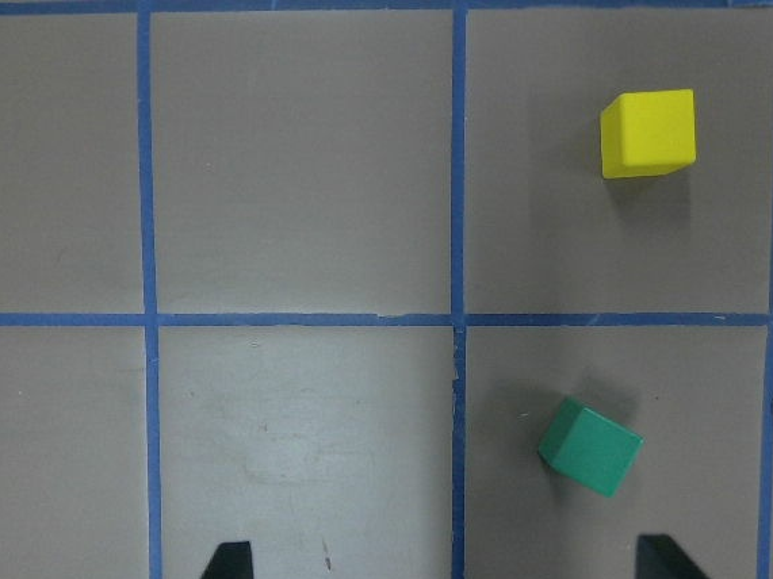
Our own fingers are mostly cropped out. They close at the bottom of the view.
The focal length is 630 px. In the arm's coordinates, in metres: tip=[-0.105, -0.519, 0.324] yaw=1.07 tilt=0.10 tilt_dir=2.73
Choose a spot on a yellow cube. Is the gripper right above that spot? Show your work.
Yellow cube: pixel (647, 127)
Going straight down, the gripper lands at: (414, 395)
Offset right in the image ≈ 0.159 m
Offset up in the image ≈ 0.186 m
Image right, in the arm's axes = (cos(yaw), sin(yaw)) = (cos(1.07), sin(1.07)) = (0.480, 0.877)
Image up, in the arm's axes = (-sin(yaw), cos(yaw)) = (-0.877, 0.480)
Move = offset right * image right + offset up * image up = 0.159 * (0.480, 0.877) + 0.186 * (-0.877, 0.480) = (-0.087, 0.229) m
Target = tip + move = (-0.105, -0.519) + (-0.087, 0.229) = (-0.192, -0.290) m
Distance to move = sqrt((-0.087)^2 + 0.229^2) = 0.245 m
Lined up (within 0.02 m)? 0.245 >= 0.02, so no
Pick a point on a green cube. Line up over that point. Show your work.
Green cube: pixel (586, 447)
Going straight down, the gripper lands at: (414, 395)
Offset right in the image ≈ 0.118 m
Offset up in the image ≈ -0.031 m
Image right, in the arm's axes = (cos(yaw), sin(yaw)) = (cos(1.07), sin(1.07)) = (0.480, 0.877)
Image up, in the arm's axes = (-sin(yaw), cos(yaw)) = (-0.877, 0.480)
Move = offset right * image right + offset up * image up = 0.118 * (0.480, 0.877) + (-0.031) * (-0.877, 0.480) = (0.084, 0.089) m
Target = tip + move = (-0.105, -0.519) + (0.084, 0.089) = (-0.021, -0.430) m
Distance to move = sqrt(0.084^2 + 0.089^2) = 0.122 m
Already lined up (within 0.02 m)? 0.122 >= 0.02, so no
